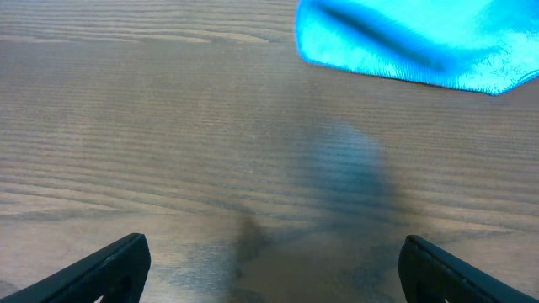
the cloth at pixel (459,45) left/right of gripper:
Right
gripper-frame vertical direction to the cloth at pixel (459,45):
Up
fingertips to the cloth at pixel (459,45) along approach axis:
18.7 cm
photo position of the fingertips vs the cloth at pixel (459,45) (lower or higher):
Lower
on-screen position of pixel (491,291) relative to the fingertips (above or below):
Below
